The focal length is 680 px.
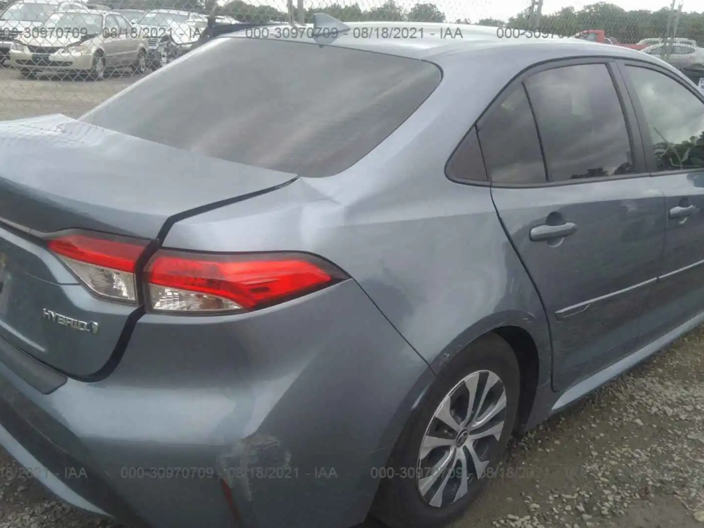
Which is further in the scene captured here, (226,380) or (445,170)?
(445,170)

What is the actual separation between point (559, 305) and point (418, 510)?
2.89 ft

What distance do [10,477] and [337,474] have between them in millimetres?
1379

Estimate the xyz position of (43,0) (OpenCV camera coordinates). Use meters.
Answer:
(-2.58, -2.20, 5.84)

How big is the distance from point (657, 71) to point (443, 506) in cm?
226

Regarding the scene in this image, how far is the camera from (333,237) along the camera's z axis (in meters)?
1.74

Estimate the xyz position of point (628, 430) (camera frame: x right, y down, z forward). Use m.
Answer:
(1.26, 0.76, 3.07)

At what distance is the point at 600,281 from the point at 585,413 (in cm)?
87

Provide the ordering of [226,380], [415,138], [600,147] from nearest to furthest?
[226,380] < [415,138] < [600,147]

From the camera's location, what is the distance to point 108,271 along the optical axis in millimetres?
1658

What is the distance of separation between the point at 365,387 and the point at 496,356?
0.63 m

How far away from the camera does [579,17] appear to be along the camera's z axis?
33.0 ft

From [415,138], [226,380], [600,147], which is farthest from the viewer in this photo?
[600,147]

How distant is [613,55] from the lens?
2949 mm

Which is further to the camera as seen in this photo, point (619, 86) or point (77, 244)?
point (619, 86)

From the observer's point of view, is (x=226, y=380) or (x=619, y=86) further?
(x=619, y=86)

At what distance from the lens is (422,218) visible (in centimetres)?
196

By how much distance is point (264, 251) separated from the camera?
1.65 m

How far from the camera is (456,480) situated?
7.58 ft

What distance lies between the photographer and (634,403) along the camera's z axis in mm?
3297

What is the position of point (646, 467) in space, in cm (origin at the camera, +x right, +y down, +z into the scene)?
(123, 85, 280)

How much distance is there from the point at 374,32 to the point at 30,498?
2158 mm

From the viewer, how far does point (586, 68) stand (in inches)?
109
